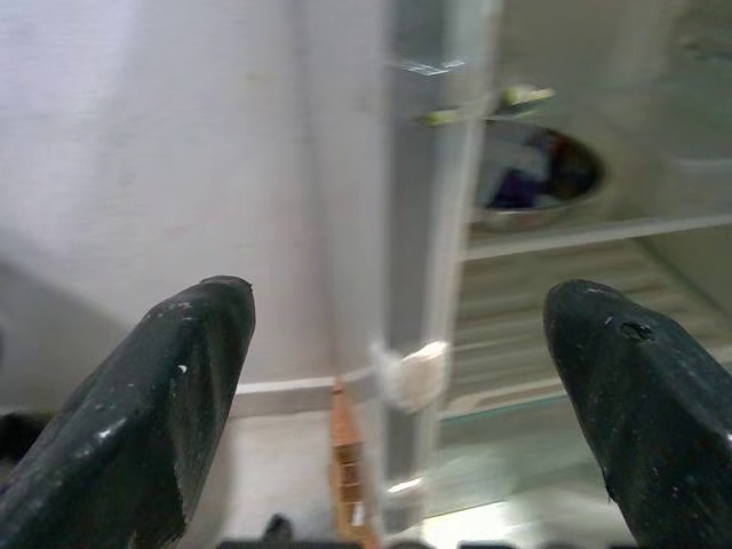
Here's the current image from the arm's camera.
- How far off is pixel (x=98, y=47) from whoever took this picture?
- 49.8 cm
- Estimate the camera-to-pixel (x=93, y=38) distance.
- 49.2 cm
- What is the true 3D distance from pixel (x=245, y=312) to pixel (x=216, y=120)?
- 52.9 cm
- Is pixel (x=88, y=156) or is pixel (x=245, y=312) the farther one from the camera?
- Pixel (x=88, y=156)
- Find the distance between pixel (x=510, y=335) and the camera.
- 45.0 cm
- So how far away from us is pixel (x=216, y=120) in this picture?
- 56.0 cm
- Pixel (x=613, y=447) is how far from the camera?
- 7.5 cm
